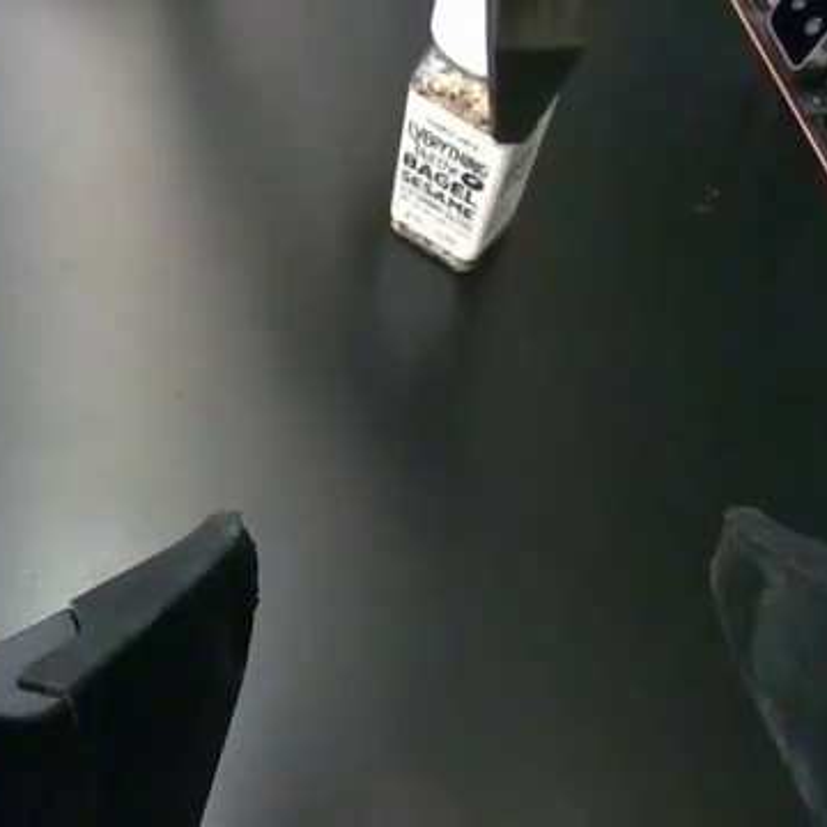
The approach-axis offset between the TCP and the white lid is 16 cm.
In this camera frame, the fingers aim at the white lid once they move up.
